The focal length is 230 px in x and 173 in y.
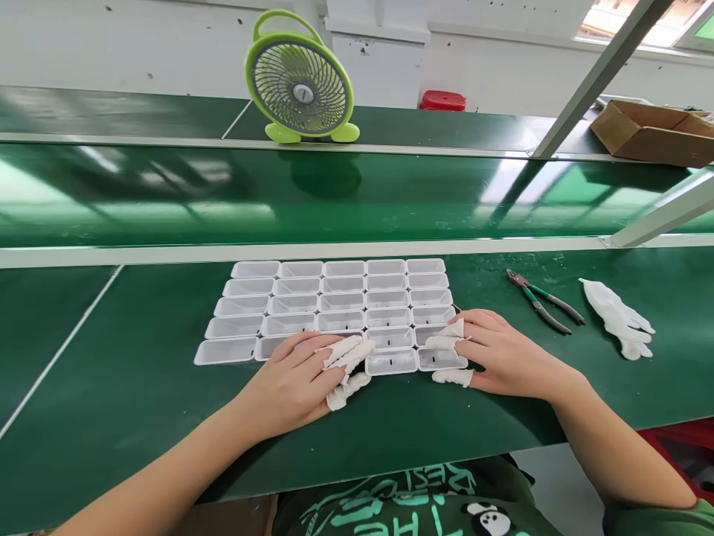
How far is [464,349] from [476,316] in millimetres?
49

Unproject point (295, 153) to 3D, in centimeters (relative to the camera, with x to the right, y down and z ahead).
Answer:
(-16.2, -42.5, 72.4)

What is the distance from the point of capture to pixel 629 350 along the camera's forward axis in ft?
0.804

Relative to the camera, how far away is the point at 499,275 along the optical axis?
0.356 m

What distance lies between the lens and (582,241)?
1.257 ft

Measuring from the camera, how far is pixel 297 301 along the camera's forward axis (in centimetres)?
36.3

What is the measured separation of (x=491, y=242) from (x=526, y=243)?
72 millimetres

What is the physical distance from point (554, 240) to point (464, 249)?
0.201 m

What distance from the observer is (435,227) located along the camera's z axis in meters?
0.448

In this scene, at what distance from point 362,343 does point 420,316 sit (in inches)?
4.48

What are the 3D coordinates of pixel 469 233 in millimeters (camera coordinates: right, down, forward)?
(225, -92, 429)

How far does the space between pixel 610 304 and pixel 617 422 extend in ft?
0.688

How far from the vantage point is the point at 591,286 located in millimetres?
313

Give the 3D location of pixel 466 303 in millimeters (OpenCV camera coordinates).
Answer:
(167, 72, 328)

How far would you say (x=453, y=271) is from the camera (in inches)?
14.63

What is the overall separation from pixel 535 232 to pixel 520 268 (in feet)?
0.463

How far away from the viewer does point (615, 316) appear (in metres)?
0.267

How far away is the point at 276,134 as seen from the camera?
0.640 metres
